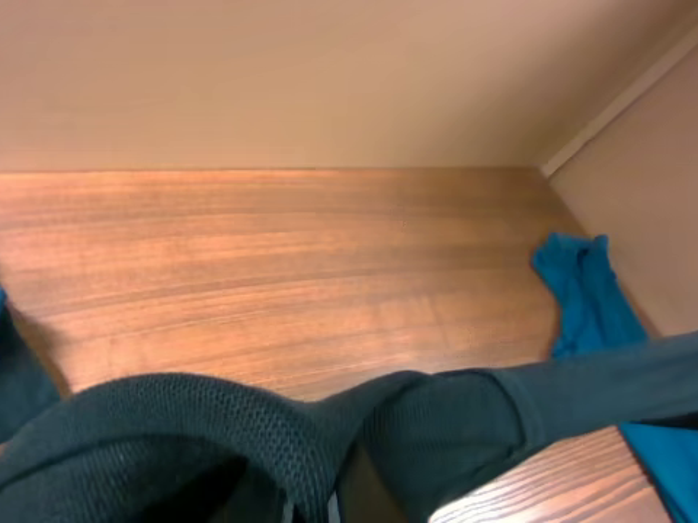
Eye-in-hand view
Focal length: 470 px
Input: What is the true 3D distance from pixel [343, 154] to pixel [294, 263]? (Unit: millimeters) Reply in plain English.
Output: I'd say 249 mm.
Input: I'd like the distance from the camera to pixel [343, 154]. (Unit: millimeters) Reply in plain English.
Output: Close to 857 mm.
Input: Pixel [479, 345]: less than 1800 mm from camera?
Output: yes
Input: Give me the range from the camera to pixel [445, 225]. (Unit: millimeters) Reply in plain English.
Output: 898 mm from the camera.
